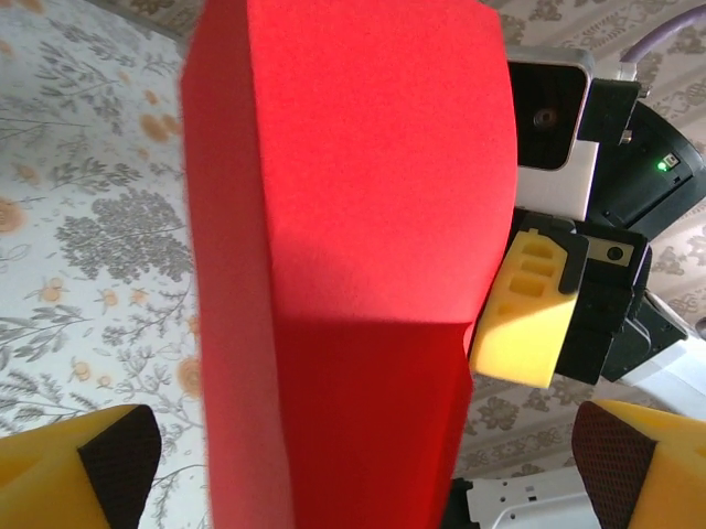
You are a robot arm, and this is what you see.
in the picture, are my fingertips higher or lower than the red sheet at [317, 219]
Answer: In the picture, the fingertips appear lower than the red sheet at [317, 219].
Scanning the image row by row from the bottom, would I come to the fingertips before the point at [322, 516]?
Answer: No.
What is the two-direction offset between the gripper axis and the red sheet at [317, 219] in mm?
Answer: 10 millimetres left and 43 millimetres up, roughly.
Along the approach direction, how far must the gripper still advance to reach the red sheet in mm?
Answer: 11 millimetres ahead.
